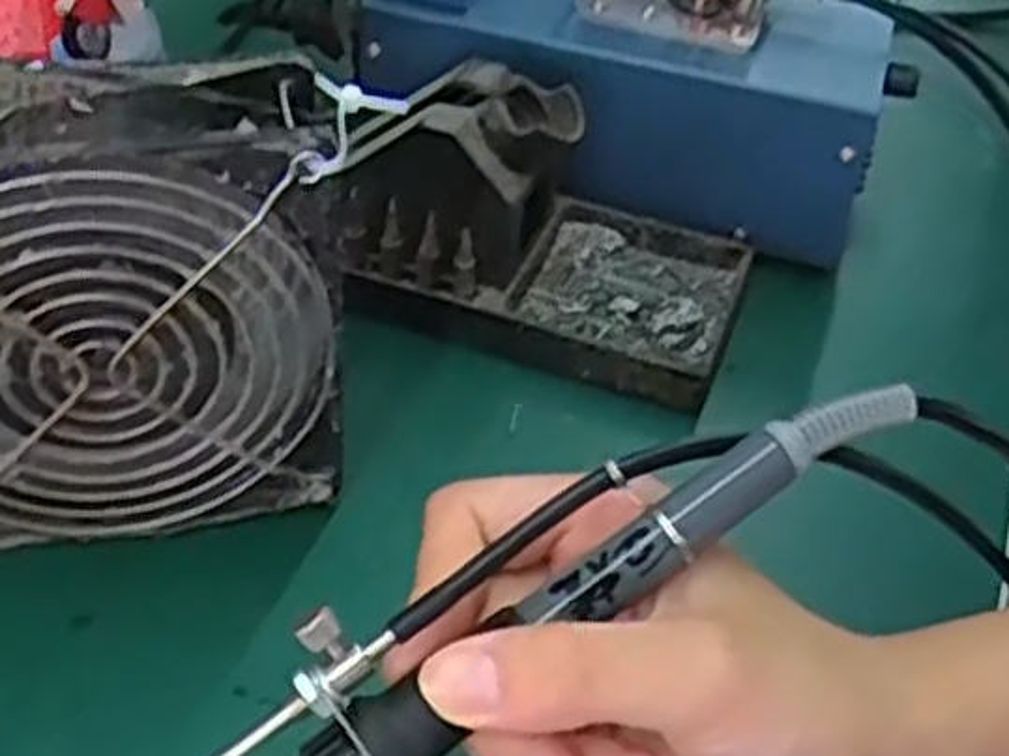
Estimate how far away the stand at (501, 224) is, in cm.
42.6
